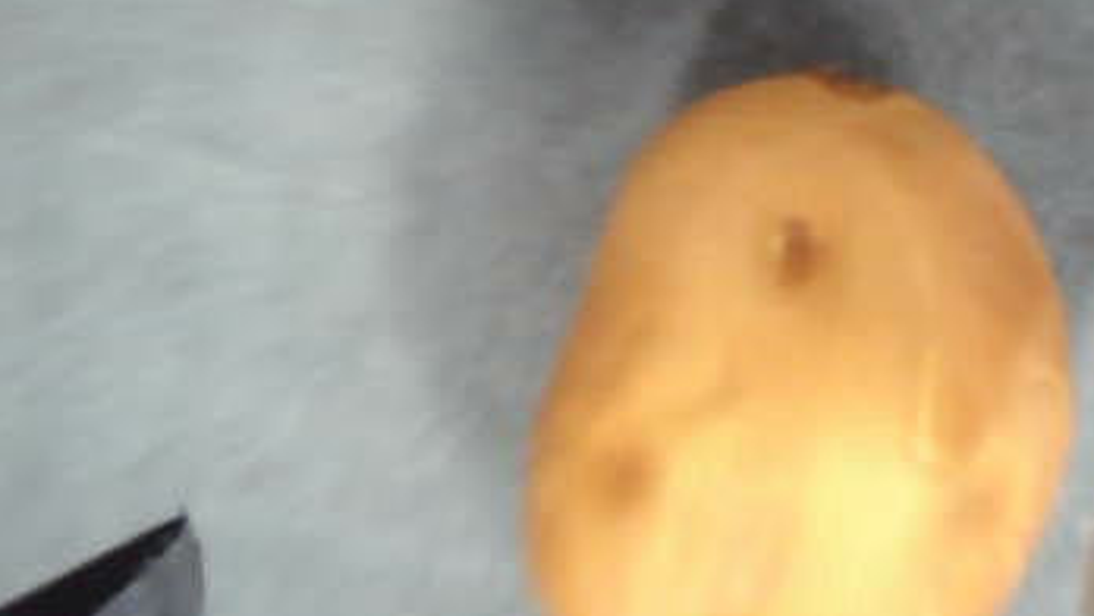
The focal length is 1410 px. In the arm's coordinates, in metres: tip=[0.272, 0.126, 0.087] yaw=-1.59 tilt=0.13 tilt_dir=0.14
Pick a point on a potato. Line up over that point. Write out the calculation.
Potato: pixel (803, 432)
Where the gripper would land: (670, 448)
Error right in the image ≈ 0.015 m
Error up in the image ≈ 0.003 m
Image right, in the arm's axes = (cos(yaw), sin(yaw)) = (cos(-1.59), sin(-1.59)) = (-0.019, -1.000)
Image up, in the arm's axes = (-sin(yaw), cos(yaw)) = (1.000, -0.019)
Move = error right · image right + error up · image up = 0.015 · (-0.019, -1.000) + 0.003 · (1.000, -0.019) = (0.003, -0.015) m
Target = tip + move = (0.272, 0.126) + (0.003, -0.015) = (0.275, 0.111) m
Distance to move = √(0.003² + (-0.015)²) = 0.015 m
Lined up already (within 0.02 m)? 0.015 < 0.02, so yes
